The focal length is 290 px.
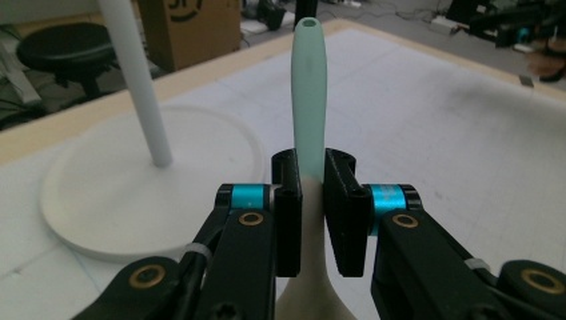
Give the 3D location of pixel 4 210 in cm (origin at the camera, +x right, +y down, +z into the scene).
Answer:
(-24.0, 4.3, 24.8)

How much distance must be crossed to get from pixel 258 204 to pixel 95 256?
204 mm

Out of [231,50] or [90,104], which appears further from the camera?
[231,50]

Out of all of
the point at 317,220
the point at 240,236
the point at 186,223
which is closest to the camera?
the point at 240,236

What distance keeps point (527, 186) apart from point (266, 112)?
0.323 m

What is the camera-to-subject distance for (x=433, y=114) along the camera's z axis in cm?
42.6

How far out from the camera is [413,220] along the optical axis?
0.232ft

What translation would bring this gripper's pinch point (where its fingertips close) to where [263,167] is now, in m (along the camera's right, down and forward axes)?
(-0.030, 0.000, 0.186)

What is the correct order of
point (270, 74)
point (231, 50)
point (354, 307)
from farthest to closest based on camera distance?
point (231, 50)
point (270, 74)
point (354, 307)

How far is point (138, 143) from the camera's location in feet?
1.014

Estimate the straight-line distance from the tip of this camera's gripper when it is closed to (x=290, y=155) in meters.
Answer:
0.015

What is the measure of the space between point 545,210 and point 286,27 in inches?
100.00

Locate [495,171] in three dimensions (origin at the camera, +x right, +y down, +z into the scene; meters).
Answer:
(0.253, 0.013, 0.342)

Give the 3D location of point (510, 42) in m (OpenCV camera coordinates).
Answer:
(0.293, -0.153, 0.371)

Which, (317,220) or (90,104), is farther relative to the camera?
(90,104)

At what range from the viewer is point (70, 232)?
22.7 centimetres

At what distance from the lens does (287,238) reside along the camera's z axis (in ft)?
0.261

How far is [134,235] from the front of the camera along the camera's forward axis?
0.230 m

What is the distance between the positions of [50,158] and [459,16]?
11.848ft

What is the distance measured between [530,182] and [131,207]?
42.7 cm

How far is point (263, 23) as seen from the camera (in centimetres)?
246.2

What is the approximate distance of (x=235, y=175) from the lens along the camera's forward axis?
0.289 metres

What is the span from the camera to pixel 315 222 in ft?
0.313

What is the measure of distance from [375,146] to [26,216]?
1.177ft

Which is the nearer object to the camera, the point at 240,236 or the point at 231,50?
the point at 240,236

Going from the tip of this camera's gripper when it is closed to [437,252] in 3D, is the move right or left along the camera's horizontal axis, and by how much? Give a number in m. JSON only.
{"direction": "right", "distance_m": 0.022}

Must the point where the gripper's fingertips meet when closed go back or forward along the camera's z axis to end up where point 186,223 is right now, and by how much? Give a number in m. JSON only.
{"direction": "forward", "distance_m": 0.129}
